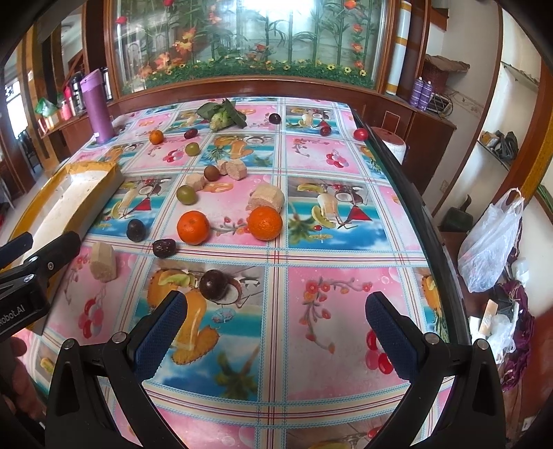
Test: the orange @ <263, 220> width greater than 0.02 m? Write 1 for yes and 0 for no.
1
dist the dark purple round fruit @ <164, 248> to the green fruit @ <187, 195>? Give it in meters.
0.080 m
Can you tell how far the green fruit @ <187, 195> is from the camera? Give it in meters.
0.245 m
